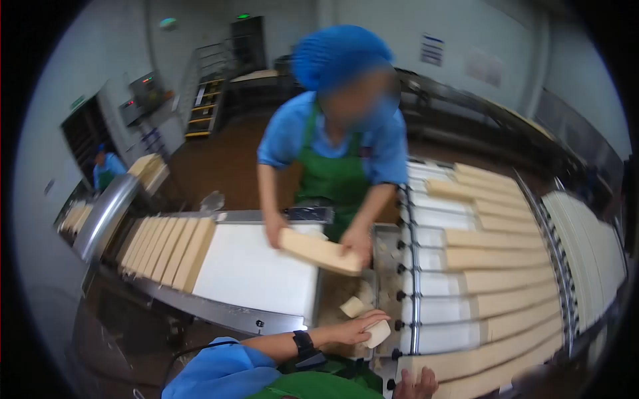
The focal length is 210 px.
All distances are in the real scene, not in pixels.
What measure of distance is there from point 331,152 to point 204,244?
672 mm

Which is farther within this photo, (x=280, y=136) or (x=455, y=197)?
(x=455, y=197)

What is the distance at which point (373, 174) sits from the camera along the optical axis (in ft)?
2.273

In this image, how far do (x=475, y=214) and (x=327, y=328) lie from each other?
804 mm

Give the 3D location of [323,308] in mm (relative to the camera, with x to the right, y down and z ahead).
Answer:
(-25, 736, 1344)

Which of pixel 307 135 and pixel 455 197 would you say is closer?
pixel 307 135

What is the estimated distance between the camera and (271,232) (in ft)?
2.356

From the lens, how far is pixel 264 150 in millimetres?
730

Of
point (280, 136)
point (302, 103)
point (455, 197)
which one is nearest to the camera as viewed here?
point (302, 103)

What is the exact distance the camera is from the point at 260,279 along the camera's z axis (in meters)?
0.683

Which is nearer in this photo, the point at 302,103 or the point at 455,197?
the point at 302,103

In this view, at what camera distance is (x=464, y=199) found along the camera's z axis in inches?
32.73

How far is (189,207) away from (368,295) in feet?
7.876

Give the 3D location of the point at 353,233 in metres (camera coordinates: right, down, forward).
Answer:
(0.086, 0.086, 0.638)

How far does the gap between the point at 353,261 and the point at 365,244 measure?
0.065 meters

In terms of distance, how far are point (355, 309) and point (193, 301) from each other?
645mm

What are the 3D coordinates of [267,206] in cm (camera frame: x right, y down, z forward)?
(-22.1, 0.0, 74.4)

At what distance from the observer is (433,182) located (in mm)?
911

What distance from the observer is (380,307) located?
130.4 centimetres

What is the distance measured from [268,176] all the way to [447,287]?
30.75 inches

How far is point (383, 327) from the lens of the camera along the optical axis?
453 mm

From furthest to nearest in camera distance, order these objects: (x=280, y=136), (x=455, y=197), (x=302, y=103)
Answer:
(x=455, y=197), (x=280, y=136), (x=302, y=103)

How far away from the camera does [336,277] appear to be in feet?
4.265
